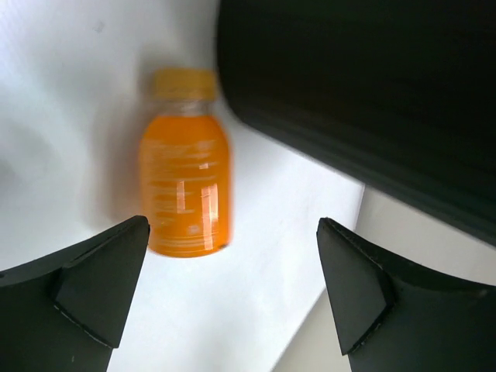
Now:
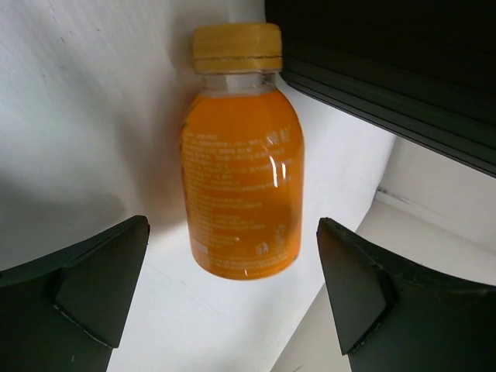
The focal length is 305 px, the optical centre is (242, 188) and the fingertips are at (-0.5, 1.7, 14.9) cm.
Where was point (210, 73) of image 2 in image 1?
[165, 101]
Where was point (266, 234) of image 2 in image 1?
[196, 218]
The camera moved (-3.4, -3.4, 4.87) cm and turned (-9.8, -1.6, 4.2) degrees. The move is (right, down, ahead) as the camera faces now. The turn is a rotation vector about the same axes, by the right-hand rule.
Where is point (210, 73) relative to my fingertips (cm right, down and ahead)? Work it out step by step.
Match in image 1: (165, 101)
Lens distortion: small
Corrected for the turn = (165, 101) rotated by (9.8, 1.6, -4.2) degrees = (161, 48)
Disparity in x = 161 − 210 = -49 px
Pixels from centre = 161 − 242 = -81 px
Depth = (focal length × move right − pixels from centre × move ahead) ÷ disparity = (305 × (-3.4) − (-81) × 4.87) ÷ (-49) = (-1037 − (-394.47)) ÷ (-49) = -642.53 ÷ (-49) = 13.1 cm
Right of the camera = (x − centre x) × depth ÷ focal length = (210 − 242) × 13.1 ÷ 305 = -1.4 cm
Down from the camera = (y − centre y) × depth ÷ focal length = (73 − 188) × 13.1 ÷ 305 = -4.9 cm
Offset = (right, down, depth) − fingertips = (-1.4, -4.9, 13.1) − (-0.5, 1.7, 14.9) = (-0.9, -6.6, -1.8) cm
Is that point where the fingertips would close? no
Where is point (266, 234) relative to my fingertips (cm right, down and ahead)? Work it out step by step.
Match in image 1: (196, 218)
Lens distortion: small
Corrected for the turn = (196, 218) rotated by (9.8, 1.6, -4.2) degrees = (205, 169)
Disparity in y = 169 − 234 = -65 px
Pixels from centre = 169 − 188 = -19 px
Depth = (focal length × move down − pixels from centre × move ahead) ÷ disparity = (305 × (-3.4) − (-19) × 4.87) ÷ (-65) = (-1037 − (-92.53)) ÷ (-65) = -944.47 ÷ (-65) = 14.5 cm
Right of the camera = (x − centre x) × depth ÷ focal length = (266 − 242) × 14.5 ÷ 305 = 1.1 cm
Down from the camera = (y − centre y) × depth ÷ focal length = (234 − 188) × 14.5 ÷ 305 = 2.2 cm
Offset = (right, down, depth) − fingertips = (1.1, 2.2, 14.5) − (-0.5, 1.7, 14.9) = (1.6, 0.5, -0.4) cm
Is that point where the fingertips would close? yes
